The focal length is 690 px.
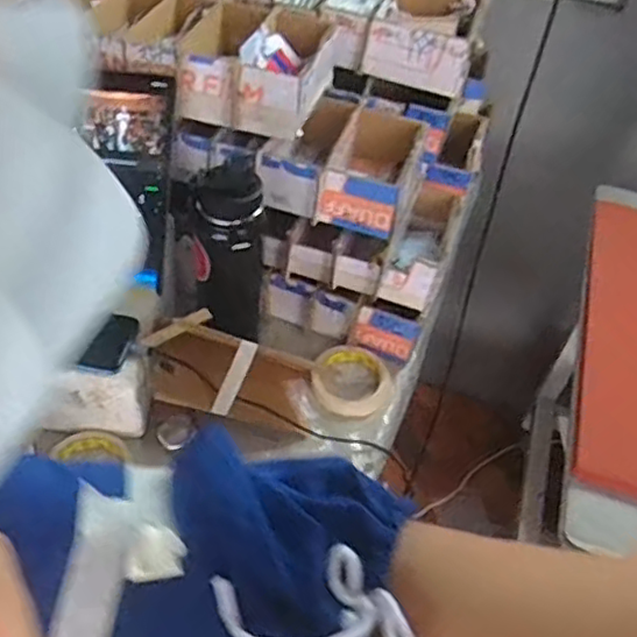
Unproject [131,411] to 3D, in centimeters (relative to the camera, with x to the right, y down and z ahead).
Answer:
(-20.5, 10.2, 75.0)

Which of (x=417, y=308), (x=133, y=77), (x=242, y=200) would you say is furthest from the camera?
(x=417, y=308)

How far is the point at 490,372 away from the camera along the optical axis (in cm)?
199.1

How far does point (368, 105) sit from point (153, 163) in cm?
30.0

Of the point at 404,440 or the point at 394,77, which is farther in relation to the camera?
the point at 404,440

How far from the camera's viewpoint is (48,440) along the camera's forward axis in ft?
2.489

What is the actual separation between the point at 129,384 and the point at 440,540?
0.502 metres

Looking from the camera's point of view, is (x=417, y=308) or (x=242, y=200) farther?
(x=417, y=308)

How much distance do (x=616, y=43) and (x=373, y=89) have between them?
516 mm

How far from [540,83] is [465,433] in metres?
0.829

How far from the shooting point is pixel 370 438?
833 millimetres

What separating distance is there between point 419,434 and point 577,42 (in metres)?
0.912

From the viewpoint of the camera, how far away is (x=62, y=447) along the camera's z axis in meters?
0.749

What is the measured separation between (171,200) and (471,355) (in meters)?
1.324

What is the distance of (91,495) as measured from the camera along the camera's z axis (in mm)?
258

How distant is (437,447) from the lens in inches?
67.36

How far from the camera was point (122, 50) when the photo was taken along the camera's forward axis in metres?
0.786

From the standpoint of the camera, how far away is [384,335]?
2.944 feet

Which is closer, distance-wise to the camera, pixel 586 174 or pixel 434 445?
pixel 586 174

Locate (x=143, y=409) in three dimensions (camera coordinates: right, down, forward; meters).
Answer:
(-0.191, 0.099, 0.750)

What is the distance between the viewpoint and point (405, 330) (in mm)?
875

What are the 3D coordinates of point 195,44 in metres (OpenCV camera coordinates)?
(-0.159, -0.352, 0.888)

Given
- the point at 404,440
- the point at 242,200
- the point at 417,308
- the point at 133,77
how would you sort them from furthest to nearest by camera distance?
the point at 404,440
the point at 417,308
the point at 133,77
the point at 242,200
